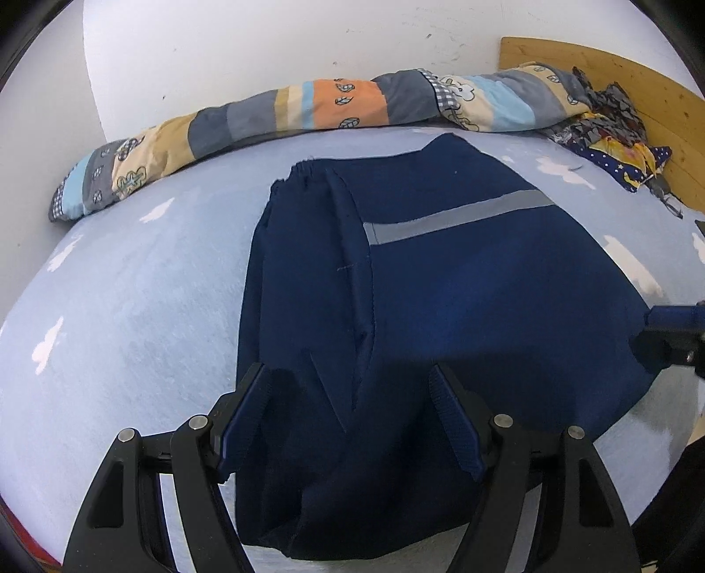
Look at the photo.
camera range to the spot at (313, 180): 23.5 centimetres
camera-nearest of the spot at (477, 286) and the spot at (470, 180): The spot at (477, 286)
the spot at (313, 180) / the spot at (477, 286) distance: 17.6 centimetres
